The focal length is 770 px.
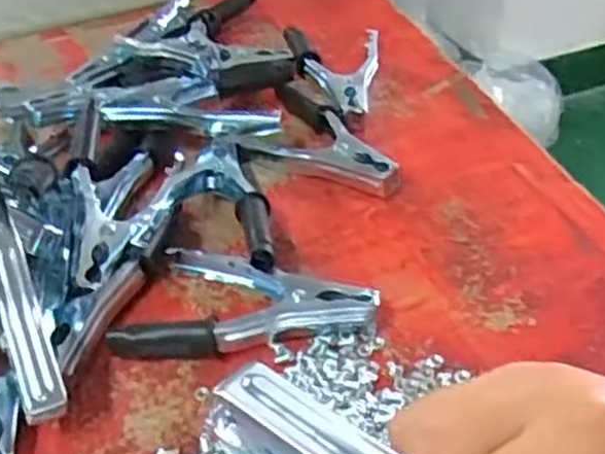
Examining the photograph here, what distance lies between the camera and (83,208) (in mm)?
483

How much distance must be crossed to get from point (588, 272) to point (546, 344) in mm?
59

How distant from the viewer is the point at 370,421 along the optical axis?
1.245 feet

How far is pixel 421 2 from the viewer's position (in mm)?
1541

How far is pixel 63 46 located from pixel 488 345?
0.548 meters

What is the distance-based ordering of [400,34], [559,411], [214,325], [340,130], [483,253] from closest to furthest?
[559,411] < [214,325] < [483,253] < [340,130] < [400,34]

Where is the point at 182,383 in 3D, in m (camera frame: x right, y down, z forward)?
(-0.065, 0.084, 0.420)

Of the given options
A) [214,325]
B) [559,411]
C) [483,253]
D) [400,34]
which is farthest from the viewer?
[400,34]

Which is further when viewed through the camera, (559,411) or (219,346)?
(219,346)

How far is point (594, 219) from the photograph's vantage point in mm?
490

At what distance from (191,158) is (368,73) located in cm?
16.1

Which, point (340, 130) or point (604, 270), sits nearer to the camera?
point (604, 270)

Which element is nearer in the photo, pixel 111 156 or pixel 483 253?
pixel 483 253

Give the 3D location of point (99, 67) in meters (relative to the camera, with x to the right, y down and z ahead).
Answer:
(-0.178, -0.140, 0.669)

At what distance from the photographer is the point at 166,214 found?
50.2 centimetres

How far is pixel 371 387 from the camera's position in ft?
1.308

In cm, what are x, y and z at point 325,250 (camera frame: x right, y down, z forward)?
(1.5, 1.5, 49.1)

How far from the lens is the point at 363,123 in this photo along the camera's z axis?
59.1 centimetres

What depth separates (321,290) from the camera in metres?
0.434

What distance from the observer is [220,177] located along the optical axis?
1.718ft

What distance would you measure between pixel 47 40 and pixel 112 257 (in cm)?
39.7

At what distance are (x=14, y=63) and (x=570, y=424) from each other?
0.691m

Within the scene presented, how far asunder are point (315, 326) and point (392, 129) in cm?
21.0
